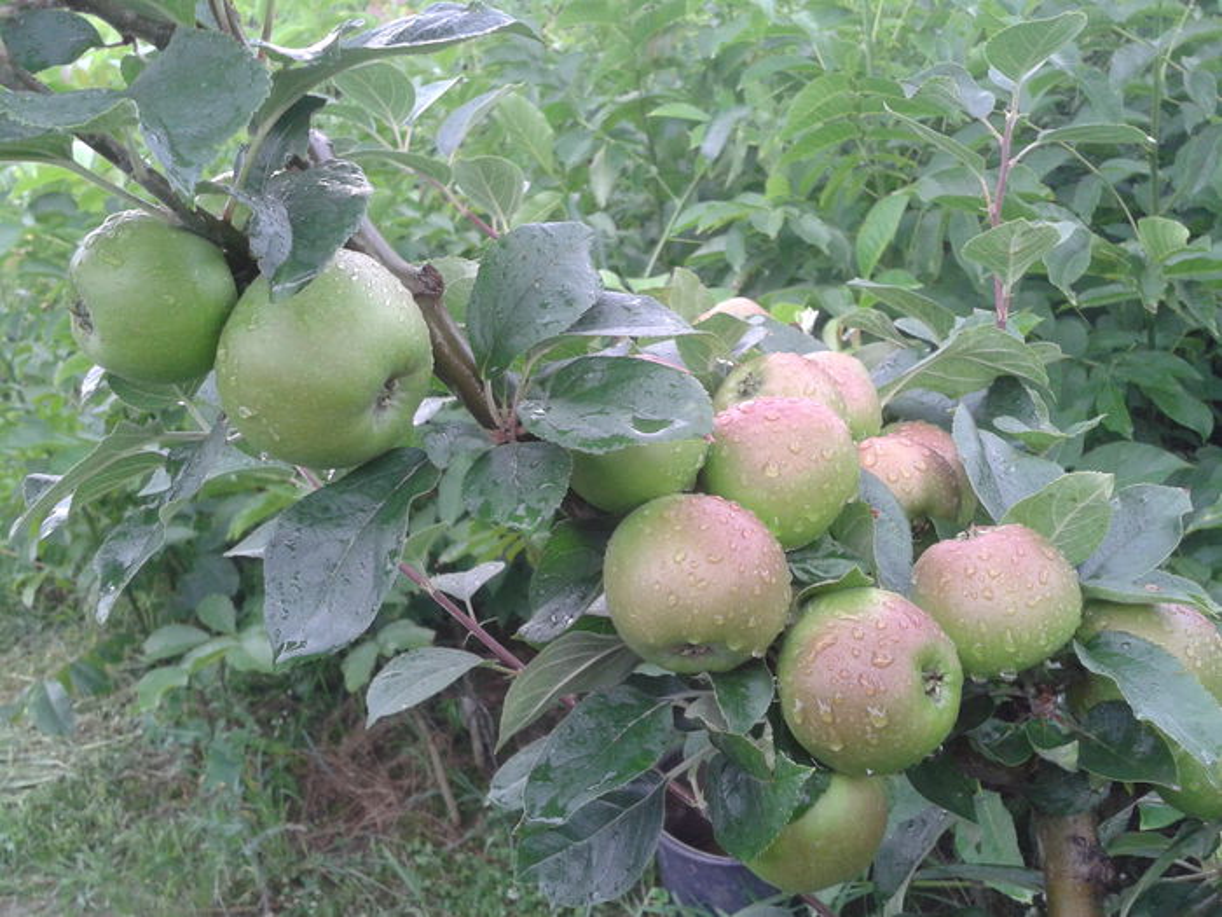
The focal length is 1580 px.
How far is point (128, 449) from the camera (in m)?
0.594
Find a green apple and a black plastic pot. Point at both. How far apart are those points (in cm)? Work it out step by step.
Green apple: pixel (325, 365), depth ≈ 51.7 cm
Black plastic pot: pixel (707, 879), depth ≈ 117.8 cm
Gap in the image plane ≈ 38.0 cm
Depth gap = 117.8 − 51.7 = 66.1 cm
Total distance = √(gap in the image plane² + depth gap²) = √(38.0² + 66.1²) = 76.2 cm
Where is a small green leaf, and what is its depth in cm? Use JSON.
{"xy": [617, 404], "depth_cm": 55.1}
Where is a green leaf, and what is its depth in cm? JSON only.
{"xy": [339, 554], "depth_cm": 54.4}
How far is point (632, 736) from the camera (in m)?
0.589
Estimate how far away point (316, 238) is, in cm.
49.7
